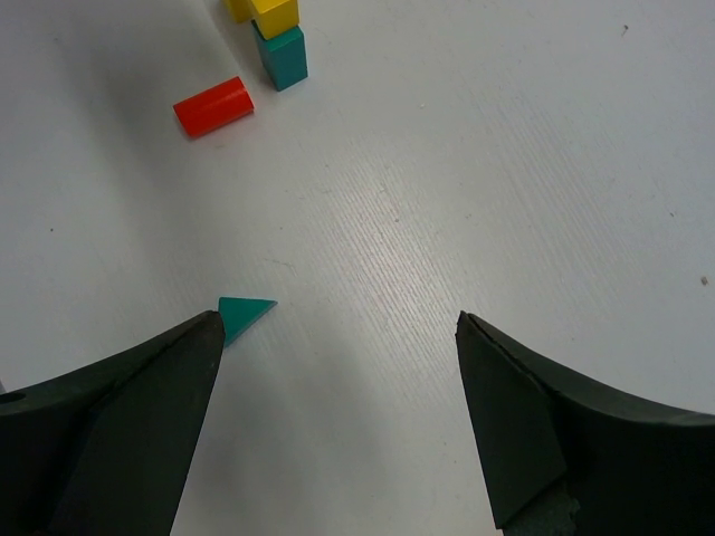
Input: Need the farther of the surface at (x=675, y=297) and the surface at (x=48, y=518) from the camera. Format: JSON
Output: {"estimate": "surface at (x=675, y=297)"}
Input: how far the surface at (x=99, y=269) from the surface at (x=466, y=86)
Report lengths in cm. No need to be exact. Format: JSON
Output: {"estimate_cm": 30}
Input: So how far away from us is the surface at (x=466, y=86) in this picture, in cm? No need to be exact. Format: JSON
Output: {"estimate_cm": 33}
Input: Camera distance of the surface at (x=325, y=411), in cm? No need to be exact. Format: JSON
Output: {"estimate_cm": 30}
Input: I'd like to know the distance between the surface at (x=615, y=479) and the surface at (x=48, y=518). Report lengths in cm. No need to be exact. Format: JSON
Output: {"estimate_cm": 9}
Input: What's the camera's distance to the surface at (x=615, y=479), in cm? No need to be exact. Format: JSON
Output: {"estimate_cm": 6}
